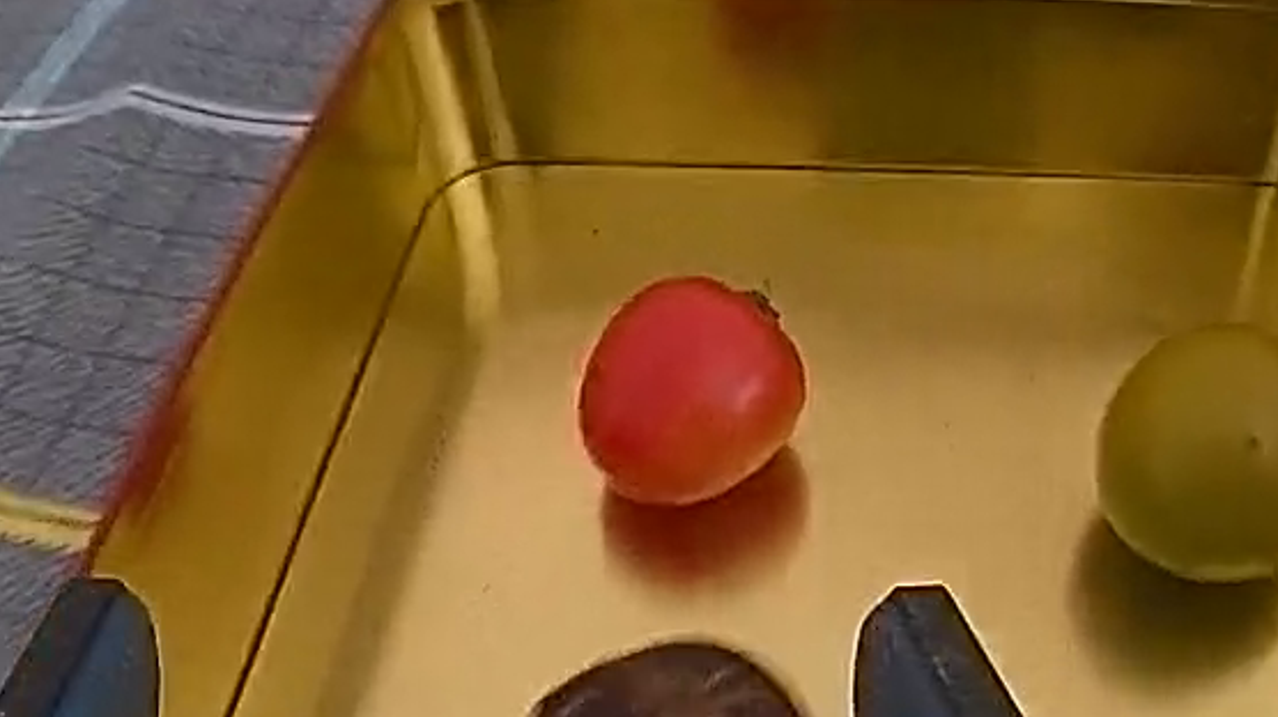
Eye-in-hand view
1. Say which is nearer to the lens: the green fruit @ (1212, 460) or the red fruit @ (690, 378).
The green fruit
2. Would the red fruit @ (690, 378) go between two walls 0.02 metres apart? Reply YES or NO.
NO
